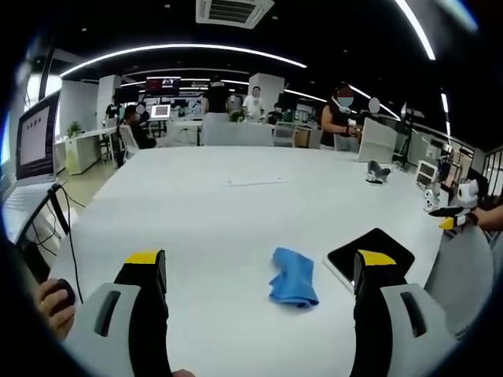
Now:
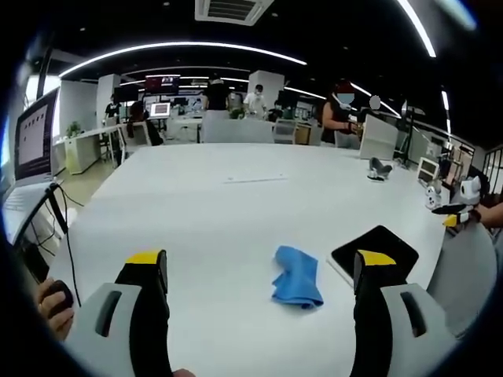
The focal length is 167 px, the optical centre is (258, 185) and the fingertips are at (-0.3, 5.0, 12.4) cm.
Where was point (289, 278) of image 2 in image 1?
[285, 279]
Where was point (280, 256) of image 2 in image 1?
[277, 257]
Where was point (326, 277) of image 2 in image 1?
[322, 278]
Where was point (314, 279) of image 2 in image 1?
[310, 279]
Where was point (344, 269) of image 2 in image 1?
[340, 270]
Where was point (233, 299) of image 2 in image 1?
[232, 299]
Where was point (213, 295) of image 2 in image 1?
[212, 295]
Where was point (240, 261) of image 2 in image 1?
[238, 263]
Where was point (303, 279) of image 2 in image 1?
[299, 279]
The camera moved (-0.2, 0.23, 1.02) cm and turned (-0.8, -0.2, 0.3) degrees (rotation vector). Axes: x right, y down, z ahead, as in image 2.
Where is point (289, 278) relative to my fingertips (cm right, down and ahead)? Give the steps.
Match in image 1: (285, 279)
Lens distortion: too large to triangulate
Depth: about 22.3 cm
Right of the camera: about 4.7 cm
Down from the camera: about 14.2 cm
From the fingertips = (right, down, depth) - fingertips = (4.7, 14.2, 22.3) - (-0.3, 5.0, 12.4) = (5.0, 9.2, 9.9) cm
Between the fingers? no
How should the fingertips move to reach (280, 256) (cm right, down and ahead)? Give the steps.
Match in image 1: (277, 257)
Lens distortion: small
With the camera's turn undone = (277, 257) rotated by (0.8, 0.2, -0.3) degrees = (278, 254)
Parallax in x = 278 - 280 = -2 px, too small to triangulate
Depth: about 26.7 cm
Right of the camera: about 3.7 cm
Down from the camera: about 12.2 cm
From the fingertips = (right, down, depth) - fingertips = (3.7, 12.2, 26.7) - (-0.3, 5.0, 12.4) = (4.0, 7.2, 14.3) cm
Between the fingers? no
